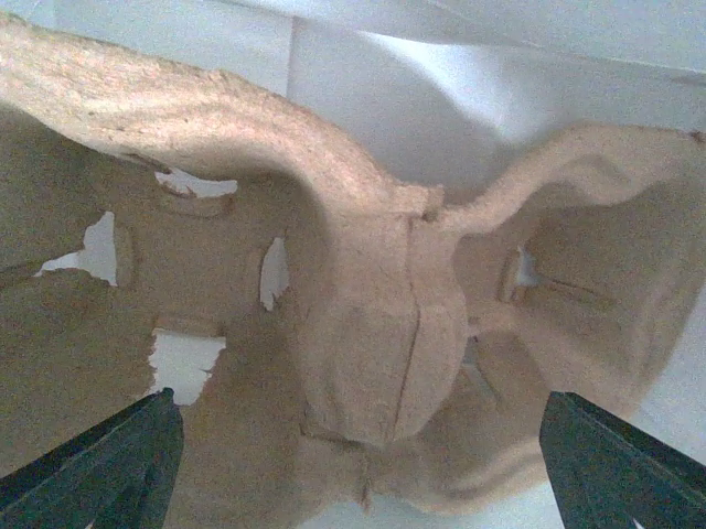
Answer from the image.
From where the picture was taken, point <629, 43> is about 158 mm away.
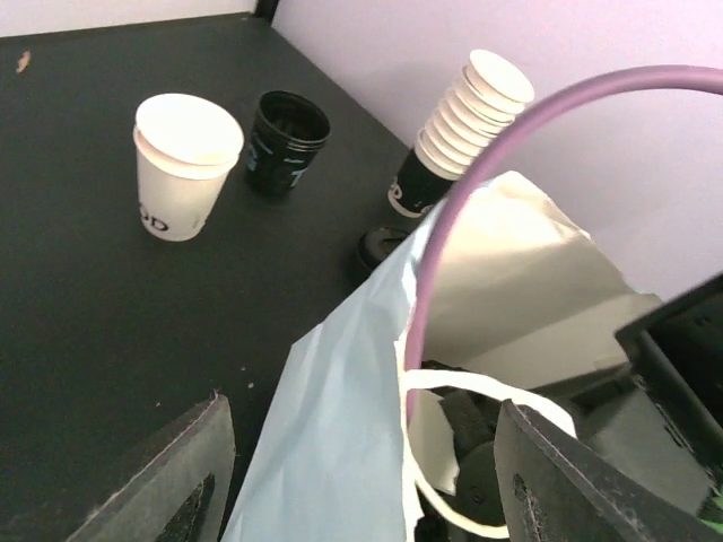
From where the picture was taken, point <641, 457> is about 138 mm away.
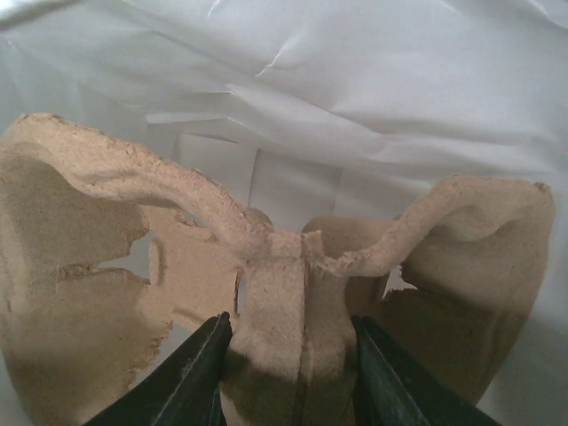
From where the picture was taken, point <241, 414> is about 79 mm away.
